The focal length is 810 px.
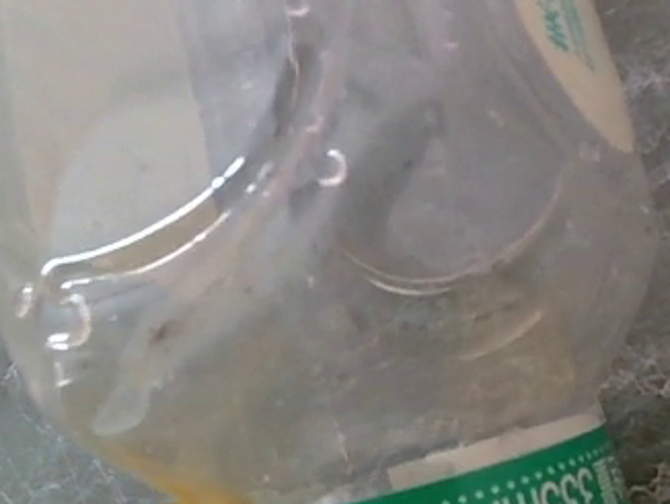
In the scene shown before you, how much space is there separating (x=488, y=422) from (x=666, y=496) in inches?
1.46

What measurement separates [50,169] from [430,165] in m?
0.035

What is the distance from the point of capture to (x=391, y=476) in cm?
6.7

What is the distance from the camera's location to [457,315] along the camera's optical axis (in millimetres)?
69

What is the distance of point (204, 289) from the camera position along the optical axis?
0.070 meters

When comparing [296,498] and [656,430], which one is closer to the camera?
[296,498]

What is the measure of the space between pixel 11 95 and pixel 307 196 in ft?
0.106

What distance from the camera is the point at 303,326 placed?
0.069 meters

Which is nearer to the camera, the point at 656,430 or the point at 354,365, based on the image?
the point at 354,365

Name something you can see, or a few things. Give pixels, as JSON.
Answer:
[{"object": "clear crumpled plastic bottle", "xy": [315, 157]}]

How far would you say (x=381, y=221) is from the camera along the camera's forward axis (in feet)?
0.226

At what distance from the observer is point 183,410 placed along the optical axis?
0.237 feet

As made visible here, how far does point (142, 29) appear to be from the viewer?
77mm

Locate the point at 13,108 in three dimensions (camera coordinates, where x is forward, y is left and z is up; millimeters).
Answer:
(81, 30, 14)

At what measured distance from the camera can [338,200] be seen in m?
0.069

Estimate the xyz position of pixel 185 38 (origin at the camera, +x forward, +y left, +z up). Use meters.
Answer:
(0.075, 0.013, 0.019)

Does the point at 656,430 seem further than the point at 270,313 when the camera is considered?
Yes

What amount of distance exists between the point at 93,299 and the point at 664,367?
0.064 m
